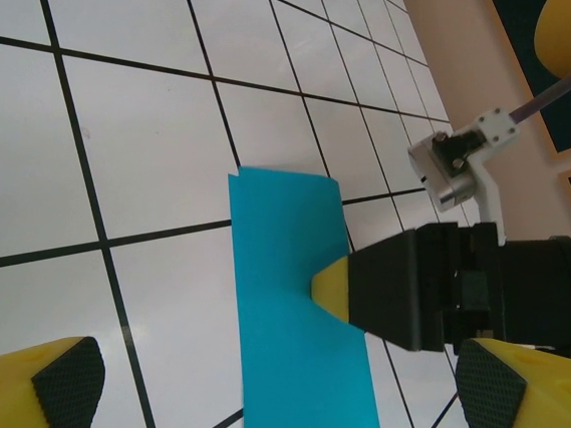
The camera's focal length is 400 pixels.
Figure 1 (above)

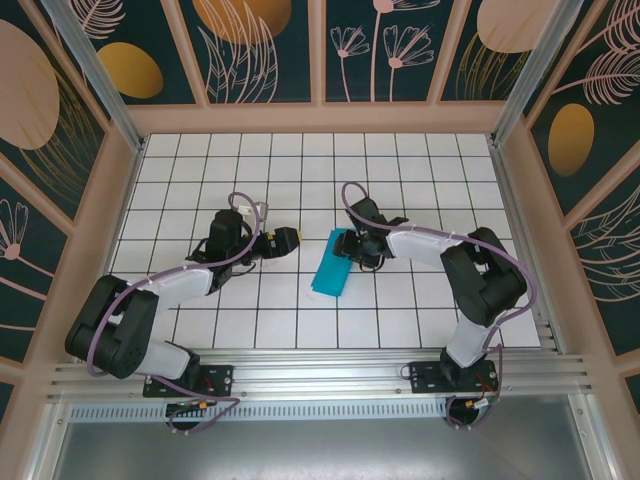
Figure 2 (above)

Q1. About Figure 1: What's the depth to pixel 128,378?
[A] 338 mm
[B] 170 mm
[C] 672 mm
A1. [B] 170 mm

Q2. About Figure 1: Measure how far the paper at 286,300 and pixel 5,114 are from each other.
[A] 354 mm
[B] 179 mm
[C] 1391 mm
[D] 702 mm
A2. [B] 179 mm

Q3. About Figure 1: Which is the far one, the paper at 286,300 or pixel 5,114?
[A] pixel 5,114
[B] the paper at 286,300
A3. [B] the paper at 286,300

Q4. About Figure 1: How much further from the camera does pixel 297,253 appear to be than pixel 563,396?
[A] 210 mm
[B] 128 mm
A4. [A] 210 mm

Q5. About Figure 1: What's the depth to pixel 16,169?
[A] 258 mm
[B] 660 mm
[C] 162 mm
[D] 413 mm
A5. [C] 162 mm

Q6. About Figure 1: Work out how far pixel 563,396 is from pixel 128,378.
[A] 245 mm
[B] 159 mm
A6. [B] 159 mm

